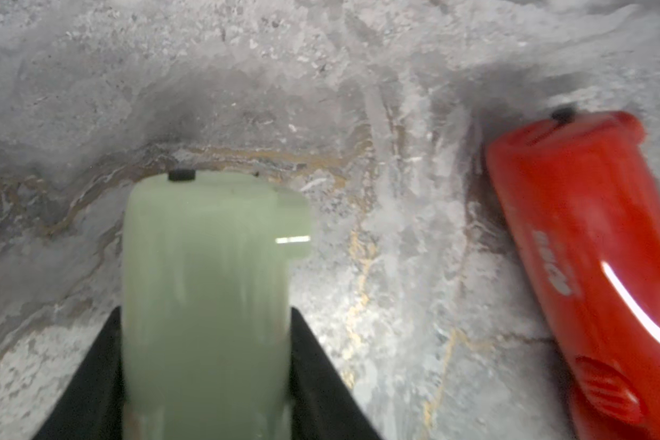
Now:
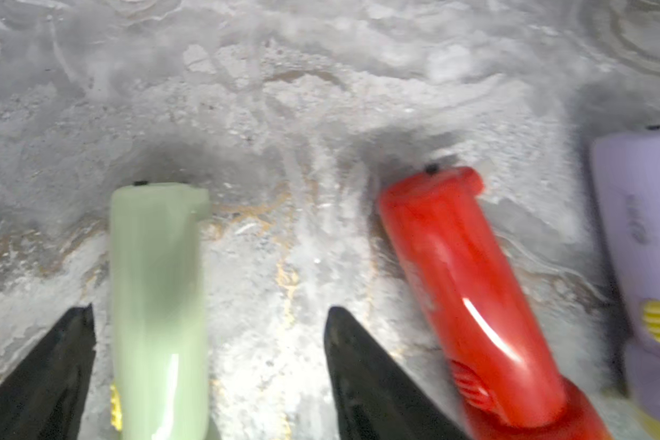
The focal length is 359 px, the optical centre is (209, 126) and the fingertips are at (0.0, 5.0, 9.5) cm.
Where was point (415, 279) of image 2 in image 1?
[546, 254]
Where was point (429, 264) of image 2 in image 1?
[570, 236]
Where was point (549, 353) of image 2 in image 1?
out of view
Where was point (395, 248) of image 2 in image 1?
[508, 215]
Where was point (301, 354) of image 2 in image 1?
[376, 344]
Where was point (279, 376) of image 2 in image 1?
[348, 370]
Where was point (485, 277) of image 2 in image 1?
[647, 255]
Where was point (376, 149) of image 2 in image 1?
[479, 91]
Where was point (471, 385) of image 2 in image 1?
[615, 391]
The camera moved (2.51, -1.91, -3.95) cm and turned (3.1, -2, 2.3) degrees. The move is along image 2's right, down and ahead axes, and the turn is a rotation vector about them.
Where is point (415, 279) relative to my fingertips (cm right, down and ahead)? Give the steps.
In image 1: (546, 254)
Lens distortion: small
Without the rotation = (546, 254) rotated by (-3.1, 2, -2.3) degrees = (583, 267)
Parallax in x = 583 - 415 = 168 px
Pixels from centre = 583 - 209 = 374 px
Depth = (focal length × move right - pixels from centre × move ahead) / parallax = (359 × 2.51 - 374 × (-3.95)) / 168 = (901.09 - (-1477.3)) / 168 = 2378.39 / 168 = 14.2 cm
Right of the camera ≈ 8.2 cm
Down from the camera ≈ 5.7 cm
From the fingertips = (right, down, depth) - fingertips = (8.2, 5.7, 14.2) - (0.0, 5.0, 9.5) = (8.2, 0.7, 4.7) cm
Between the fingers? no
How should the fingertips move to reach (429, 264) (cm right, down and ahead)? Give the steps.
In image 1: (570, 236)
Lens distortion: small
Without the rotation = (570, 236) rotated by (-3.1, 2, -2.3) degrees = (608, 246)
Parallax in x = 608 - 429 = 179 px
Pixels from centre = 608 - 209 = 399 px
Depth = (focal length × move right - pixels from centre × move ahead) / parallax = (359 × 2.51 - 399 × (-3.95)) / 179 = (901.09 - (-1576.05)) / 179 = 2477.14 / 179 = 13.8 cm
Right of the camera ≈ 8.5 cm
Down from the camera ≈ 5.0 cm
From the fingertips = (right, down, depth) - fingertips = (8.5, 5.0, 13.8) - (0.0, 5.0, 9.5) = (8.5, 0.0, 4.3) cm
Between the fingers? no
